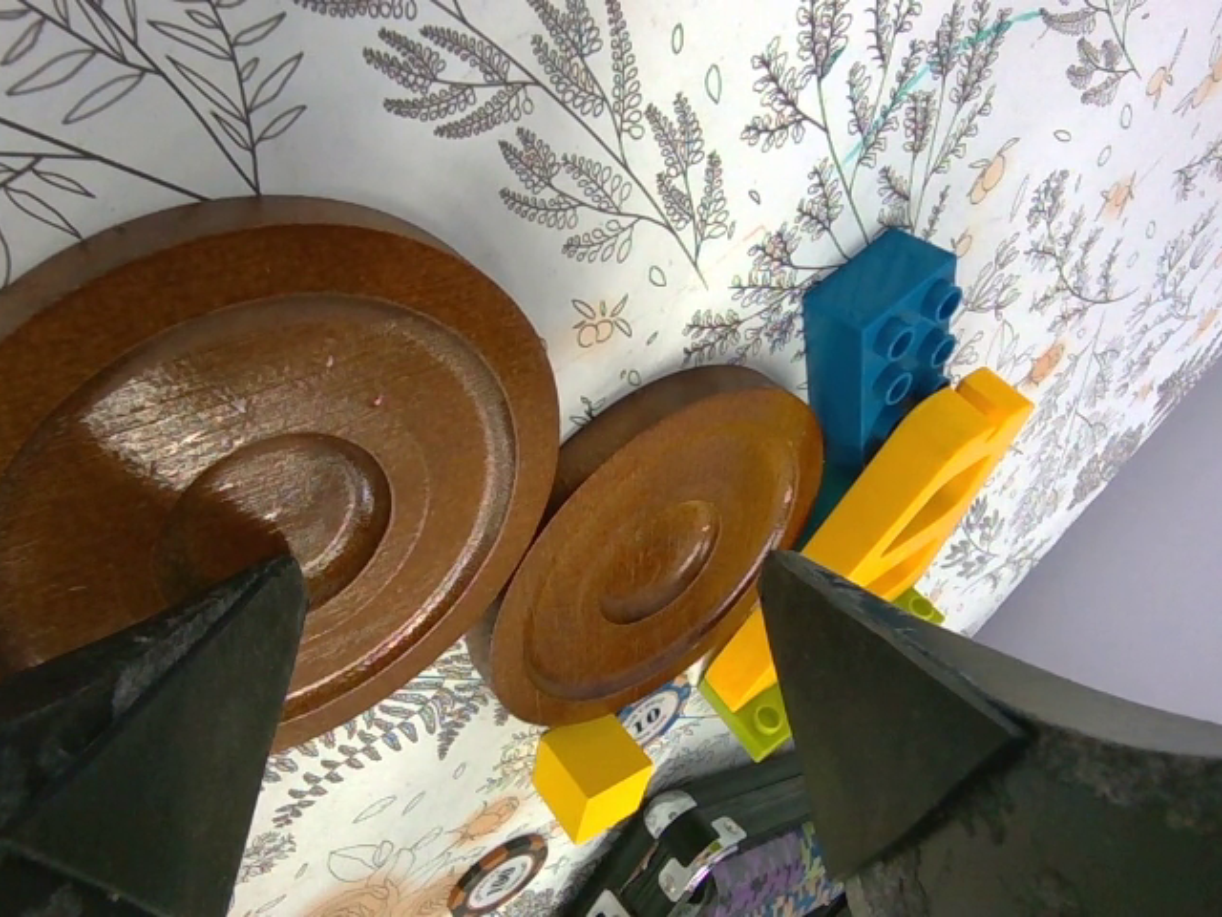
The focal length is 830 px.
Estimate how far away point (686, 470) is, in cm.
19.6
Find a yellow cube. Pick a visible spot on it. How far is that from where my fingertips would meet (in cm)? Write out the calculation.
Where the fingertips would meet: at (528, 569), depth ≈ 14.9 cm
Yellow cube: at (594, 768), depth ≈ 24.3 cm
Forward = object depth - fingertip depth = 24.3 - 14.9 = 9.4 cm
Right of the fingertips ≈ 1.9 cm
Down from the fingertips ≈ 7.0 cm
Total distance = sqrt(forward^2 + right^2 + down^2) = sqrt(9.4^2 + 1.9^2 + 7.0^2) = 11.9 cm
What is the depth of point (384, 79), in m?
0.12
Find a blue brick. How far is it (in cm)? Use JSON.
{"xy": [881, 304], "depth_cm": 19.1}
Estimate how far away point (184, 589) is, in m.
0.14
